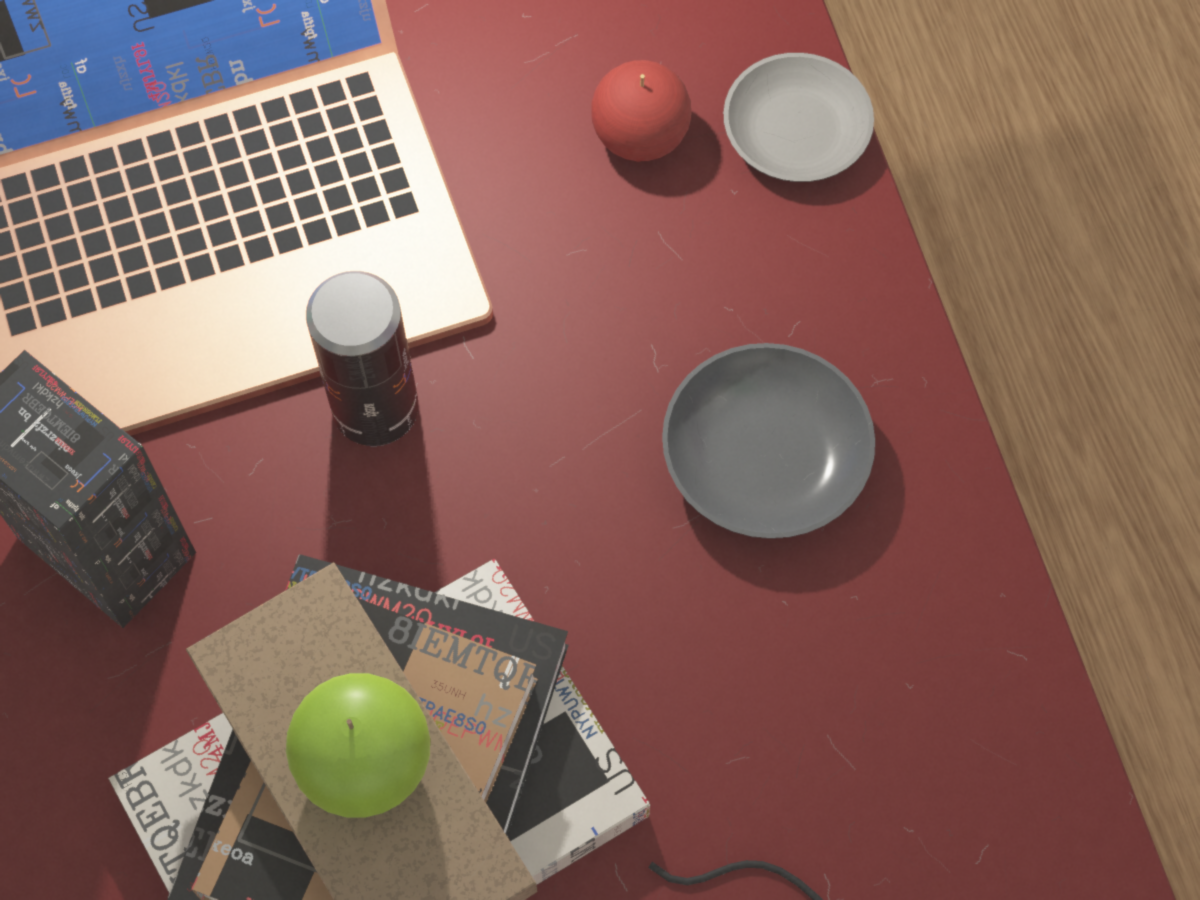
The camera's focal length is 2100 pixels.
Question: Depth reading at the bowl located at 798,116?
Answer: 1.36 m

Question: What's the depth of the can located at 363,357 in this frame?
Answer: 1.16 m

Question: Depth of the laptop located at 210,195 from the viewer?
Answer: 1.33 m

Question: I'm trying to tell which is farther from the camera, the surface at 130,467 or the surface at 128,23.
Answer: The surface at 128,23

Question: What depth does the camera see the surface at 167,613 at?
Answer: 1.23 m

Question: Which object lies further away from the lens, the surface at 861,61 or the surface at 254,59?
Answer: The surface at 861,61

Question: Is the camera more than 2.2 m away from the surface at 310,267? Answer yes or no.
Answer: No

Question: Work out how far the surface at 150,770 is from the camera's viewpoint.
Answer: 1.17 m

